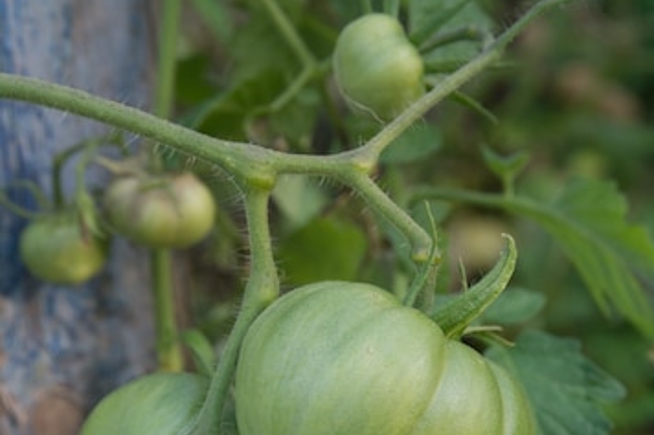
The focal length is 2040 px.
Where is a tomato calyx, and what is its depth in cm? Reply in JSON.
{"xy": [476, 294], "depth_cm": 48.2}
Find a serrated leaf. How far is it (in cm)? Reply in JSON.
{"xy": [564, 428], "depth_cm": 62.6}
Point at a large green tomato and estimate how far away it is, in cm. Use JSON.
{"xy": [375, 413], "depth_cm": 47.1}
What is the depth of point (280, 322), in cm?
48.7
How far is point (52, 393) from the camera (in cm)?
67.7
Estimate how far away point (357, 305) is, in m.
0.48
